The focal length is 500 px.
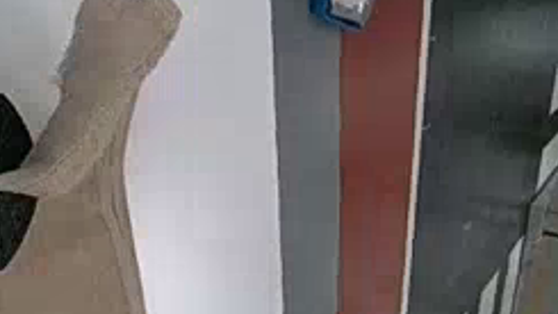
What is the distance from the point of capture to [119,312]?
14.04 inches

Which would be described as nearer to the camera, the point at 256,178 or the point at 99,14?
the point at 99,14

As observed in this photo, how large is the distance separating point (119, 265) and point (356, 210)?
2290 mm

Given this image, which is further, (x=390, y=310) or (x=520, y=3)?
(x=520, y=3)

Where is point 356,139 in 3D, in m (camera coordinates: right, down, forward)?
(0.356, -0.078, 2.443)

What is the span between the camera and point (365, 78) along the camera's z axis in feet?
7.89

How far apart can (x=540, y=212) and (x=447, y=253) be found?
10.481ft

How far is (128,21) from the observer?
0.33m

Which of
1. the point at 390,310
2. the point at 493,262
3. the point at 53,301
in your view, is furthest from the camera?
the point at 493,262

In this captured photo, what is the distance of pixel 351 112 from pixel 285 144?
20.38 inches

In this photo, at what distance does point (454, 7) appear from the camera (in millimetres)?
3175

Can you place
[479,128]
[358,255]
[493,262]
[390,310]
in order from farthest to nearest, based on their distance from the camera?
[493,262]
[479,128]
[390,310]
[358,255]

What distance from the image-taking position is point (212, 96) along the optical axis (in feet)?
1.42

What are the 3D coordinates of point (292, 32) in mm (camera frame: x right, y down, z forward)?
(42, -457, 1877)

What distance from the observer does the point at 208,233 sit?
1.510 feet

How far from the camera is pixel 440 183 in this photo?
3.55 m

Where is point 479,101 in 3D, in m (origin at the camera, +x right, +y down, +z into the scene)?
(1.453, -0.405, 3.925)

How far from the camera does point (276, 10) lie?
1.78m

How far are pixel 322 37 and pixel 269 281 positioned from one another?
162.2 centimetres

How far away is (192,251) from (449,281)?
405.3 centimetres

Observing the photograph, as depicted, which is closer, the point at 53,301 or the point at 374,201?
the point at 53,301

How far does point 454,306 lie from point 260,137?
4.33 metres

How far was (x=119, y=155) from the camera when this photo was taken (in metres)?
0.34
